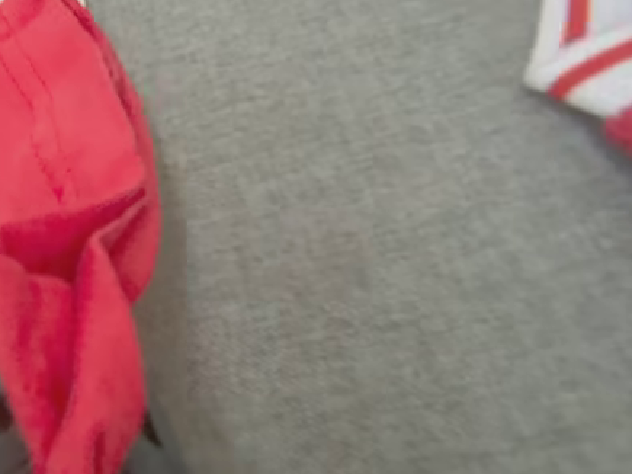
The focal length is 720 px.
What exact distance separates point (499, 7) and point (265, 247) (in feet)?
0.22

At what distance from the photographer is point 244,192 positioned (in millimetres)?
140

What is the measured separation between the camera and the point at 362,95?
5.93 inches

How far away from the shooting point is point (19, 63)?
5.82 inches

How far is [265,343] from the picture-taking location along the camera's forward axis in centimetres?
12.2

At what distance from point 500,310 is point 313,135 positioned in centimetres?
4.8

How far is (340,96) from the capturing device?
15.1 cm

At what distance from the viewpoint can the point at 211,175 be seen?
0.14 metres

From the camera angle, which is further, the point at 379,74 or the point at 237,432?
the point at 379,74

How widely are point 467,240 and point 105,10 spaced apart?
10.6 centimetres

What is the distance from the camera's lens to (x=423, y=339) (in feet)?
0.40

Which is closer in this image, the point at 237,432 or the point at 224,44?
the point at 237,432

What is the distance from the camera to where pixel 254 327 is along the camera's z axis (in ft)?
0.41

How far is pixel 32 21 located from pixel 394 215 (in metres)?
0.09

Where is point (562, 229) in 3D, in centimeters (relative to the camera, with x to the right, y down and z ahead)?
(3.8, -0.1, 13.1)

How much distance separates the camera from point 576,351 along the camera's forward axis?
12.0cm

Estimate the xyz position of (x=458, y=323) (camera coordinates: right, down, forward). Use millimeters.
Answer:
(22, 14, 123)

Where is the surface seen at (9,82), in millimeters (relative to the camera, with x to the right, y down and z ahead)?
(-64, -34, 145)

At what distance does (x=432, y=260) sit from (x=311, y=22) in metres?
0.06

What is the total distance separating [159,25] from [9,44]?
3.6 centimetres
